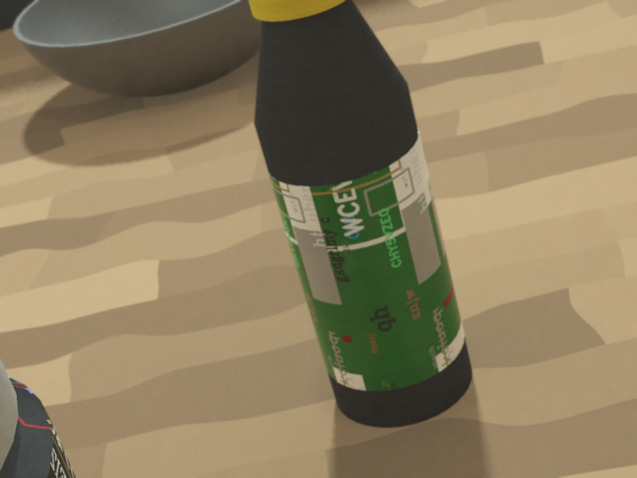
**For my depth test, please say which of the bowl at <143, 54> and pixel <389, 182> is the farther object.**
bowl at <143, 54>

**I'd like to know the distance between pixel <40, 58> and the bowl at <143, 54>. I need it in inches.**
2.7

**Work out how far pixel <389, 182> is from pixel <568, 291>. I need it in inches.**
4.4

